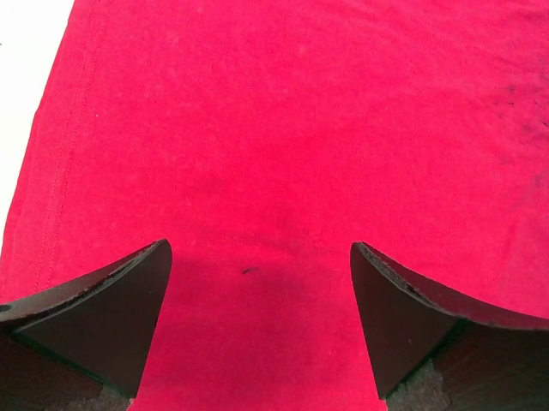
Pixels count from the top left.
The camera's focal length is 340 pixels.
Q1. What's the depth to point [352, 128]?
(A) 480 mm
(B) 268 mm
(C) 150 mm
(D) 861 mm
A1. (B)

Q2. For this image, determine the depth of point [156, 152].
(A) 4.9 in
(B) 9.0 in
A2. (B)

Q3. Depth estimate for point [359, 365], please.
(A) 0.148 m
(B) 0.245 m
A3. (B)

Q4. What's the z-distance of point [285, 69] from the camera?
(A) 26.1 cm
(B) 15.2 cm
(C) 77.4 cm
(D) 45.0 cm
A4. (A)

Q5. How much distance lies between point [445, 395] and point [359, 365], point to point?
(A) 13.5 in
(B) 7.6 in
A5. (B)

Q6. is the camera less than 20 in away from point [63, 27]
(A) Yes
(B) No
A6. (A)

